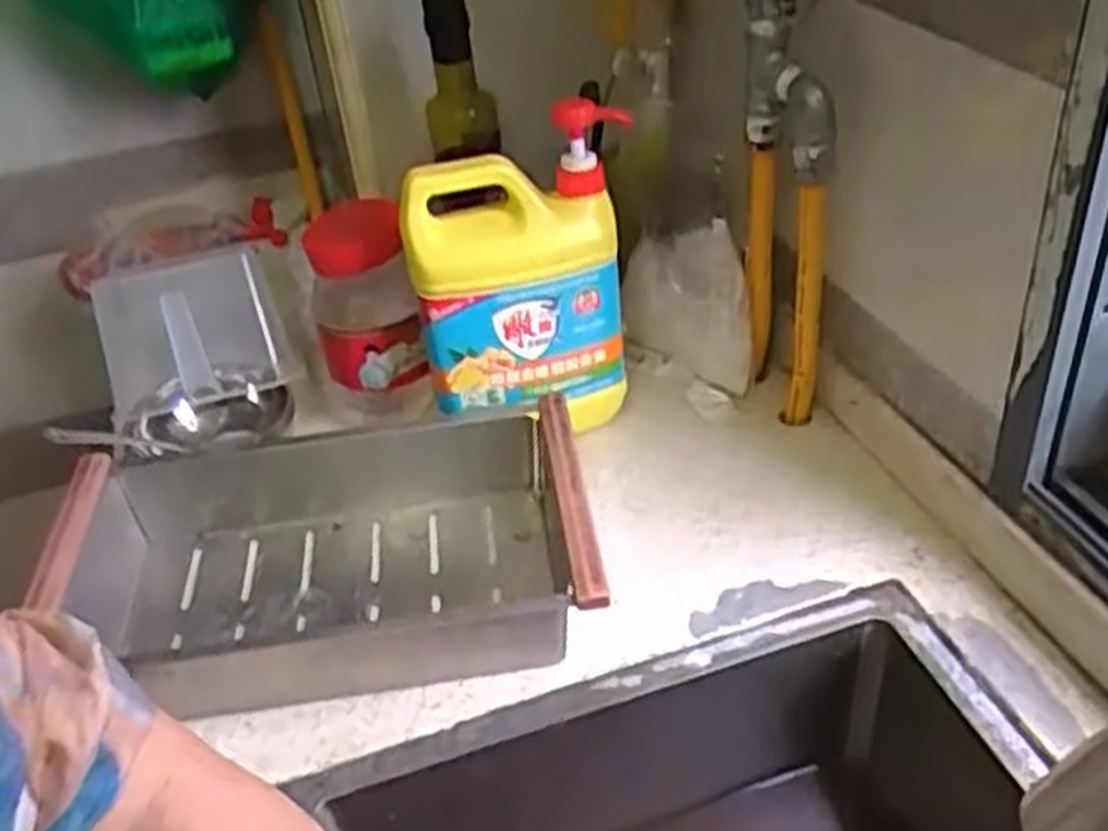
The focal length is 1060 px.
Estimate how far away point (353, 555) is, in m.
0.662
